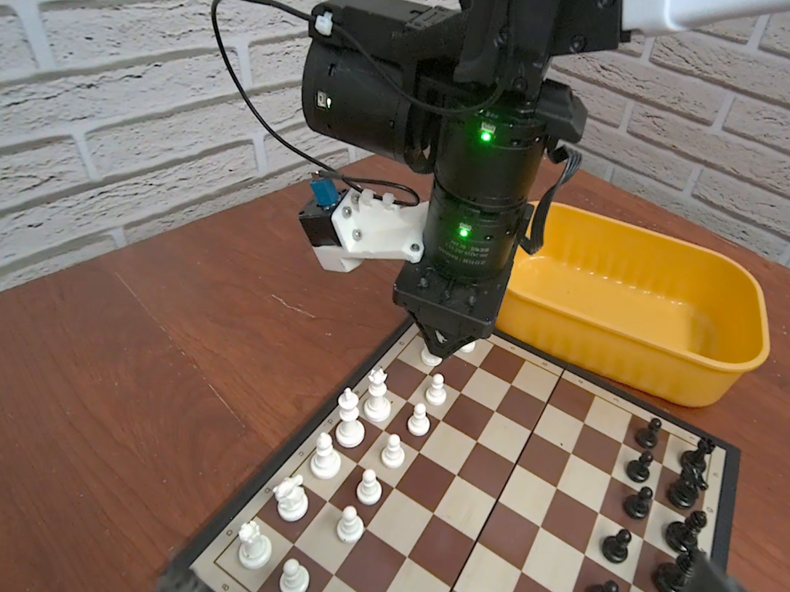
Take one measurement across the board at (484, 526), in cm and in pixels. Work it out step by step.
True size ~ 29.8 cm
Opposite edges: (208, 525), (663, 528)
Size in the image = sqrt((663 - 208)**2 + (528 - 525)**2) = 455 px
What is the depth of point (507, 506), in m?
0.333
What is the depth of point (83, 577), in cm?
29.0
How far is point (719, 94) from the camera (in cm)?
63.4
